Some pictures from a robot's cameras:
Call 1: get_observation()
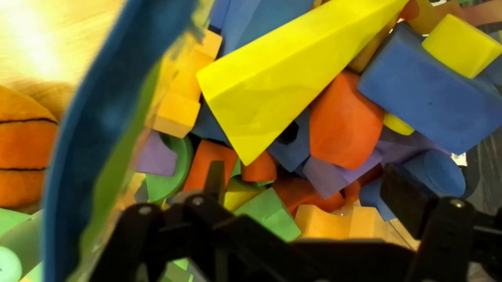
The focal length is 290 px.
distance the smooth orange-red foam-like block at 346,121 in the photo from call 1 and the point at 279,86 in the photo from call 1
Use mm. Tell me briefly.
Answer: Looks like 50 millimeters.
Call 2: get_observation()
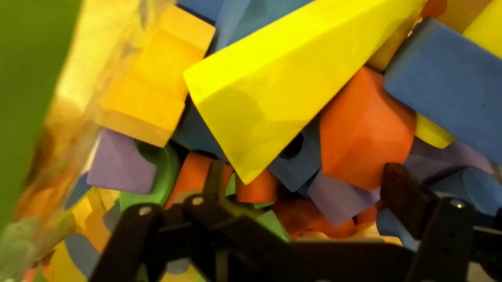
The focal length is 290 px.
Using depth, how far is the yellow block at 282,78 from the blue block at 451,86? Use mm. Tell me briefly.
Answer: Just about 77 millimeters.
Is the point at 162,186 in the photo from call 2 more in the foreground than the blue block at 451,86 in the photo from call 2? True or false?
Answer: false
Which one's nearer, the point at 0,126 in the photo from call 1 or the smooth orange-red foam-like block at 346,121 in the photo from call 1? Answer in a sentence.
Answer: The closer one is the smooth orange-red foam-like block at 346,121 in the photo from call 1.
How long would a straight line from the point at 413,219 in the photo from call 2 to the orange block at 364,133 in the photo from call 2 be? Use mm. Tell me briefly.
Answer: Just about 45 millimeters.
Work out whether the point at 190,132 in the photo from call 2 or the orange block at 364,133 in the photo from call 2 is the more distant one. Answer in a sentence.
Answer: The point at 190,132 in the photo from call 2 lies farther out.
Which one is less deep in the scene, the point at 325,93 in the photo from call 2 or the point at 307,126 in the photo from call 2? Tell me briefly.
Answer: It's the point at 325,93 in the photo from call 2.
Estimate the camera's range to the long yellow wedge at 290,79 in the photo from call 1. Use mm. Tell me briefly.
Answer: Around 177 millimeters.
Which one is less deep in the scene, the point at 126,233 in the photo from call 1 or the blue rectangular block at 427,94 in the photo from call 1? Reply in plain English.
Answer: The point at 126,233 in the photo from call 1, by the look of it.
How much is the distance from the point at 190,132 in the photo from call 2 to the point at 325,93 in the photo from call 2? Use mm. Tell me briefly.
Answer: About 95 millimeters.
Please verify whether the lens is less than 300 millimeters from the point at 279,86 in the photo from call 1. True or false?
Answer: true
